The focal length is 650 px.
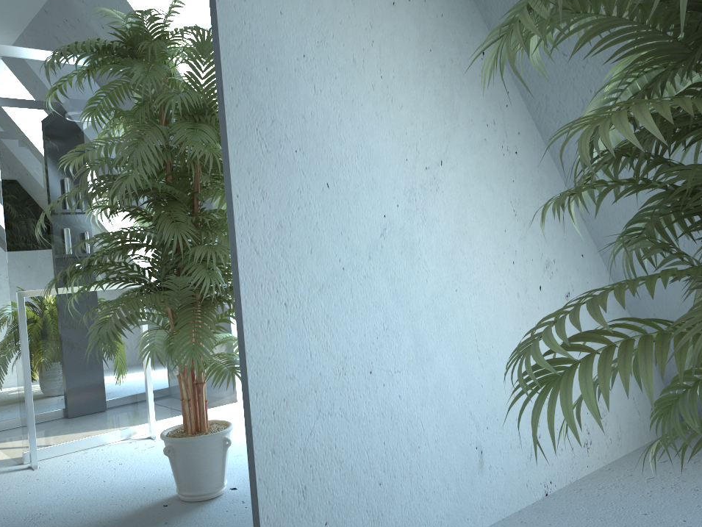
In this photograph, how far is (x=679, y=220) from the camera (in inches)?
43.1

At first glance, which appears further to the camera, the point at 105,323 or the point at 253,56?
the point at 253,56

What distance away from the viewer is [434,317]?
6.42ft

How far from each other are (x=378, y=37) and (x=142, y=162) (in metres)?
0.82

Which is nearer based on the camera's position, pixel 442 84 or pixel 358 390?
pixel 358 390

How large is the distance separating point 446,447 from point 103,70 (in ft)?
4.54

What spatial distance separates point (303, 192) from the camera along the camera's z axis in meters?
1.67

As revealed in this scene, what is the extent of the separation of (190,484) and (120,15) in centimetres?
103

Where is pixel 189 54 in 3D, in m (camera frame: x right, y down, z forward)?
(-0.37, -0.48, 1.50)

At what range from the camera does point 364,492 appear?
1.75m

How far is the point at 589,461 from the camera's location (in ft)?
8.06

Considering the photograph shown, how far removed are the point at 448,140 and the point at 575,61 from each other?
1.64ft

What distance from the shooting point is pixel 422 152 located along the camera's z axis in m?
1.96

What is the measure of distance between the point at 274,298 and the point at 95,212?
1.52 ft

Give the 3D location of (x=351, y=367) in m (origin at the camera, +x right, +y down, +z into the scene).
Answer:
(0.00, 0.28, 1.74)

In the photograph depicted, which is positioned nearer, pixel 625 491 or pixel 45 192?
pixel 45 192

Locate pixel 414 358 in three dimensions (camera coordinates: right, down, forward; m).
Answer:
(0.19, 0.28, 1.90)

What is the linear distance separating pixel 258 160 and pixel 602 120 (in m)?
0.97

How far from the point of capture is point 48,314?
128 centimetres

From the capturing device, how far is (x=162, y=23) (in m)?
1.46

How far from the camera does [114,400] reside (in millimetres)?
1355

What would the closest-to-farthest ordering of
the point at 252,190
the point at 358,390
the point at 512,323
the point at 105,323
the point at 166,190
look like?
the point at 105,323
the point at 166,190
the point at 252,190
the point at 358,390
the point at 512,323

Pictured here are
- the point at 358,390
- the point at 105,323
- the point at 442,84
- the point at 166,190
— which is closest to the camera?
the point at 105,323
